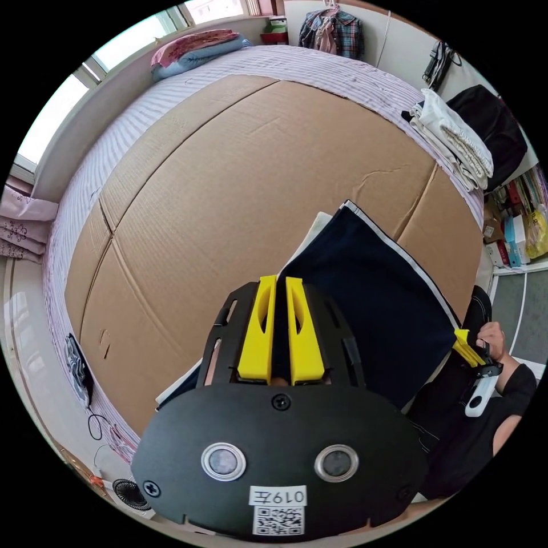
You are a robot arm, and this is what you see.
For this image, determine the depth of point x=171, y=293.
A) 336 mm B) 518 mm
A) 336 mm
Which of the two, point x=175, y=335 or point x=351, y=271, is further from the camera?
A) point x=351, y=271 B) point x=175, y=335
B) point x=175, y=335
what's the real distance point x=158, y=228 to point x=351, y=271
A) 689 mm B) 475 mm C) 327 mm
B) 475 mm
Can you measure point x=171, y=293 to point x=238, y=204?
A) 262 mm B) 150 mm
A) 262 mm
Q: distance between point x=175, y=335 and point x=133, y=297?
A) 261 mm B) 185 mm
B) 185 mm
Less than 200 mm between the lens and point x=201, y=201?
A) Yes B) No
B) No
Checking: how far is point x=133, y=297 from my camera right now?
A) 350 mm B) 248 mm
A) 350 mm
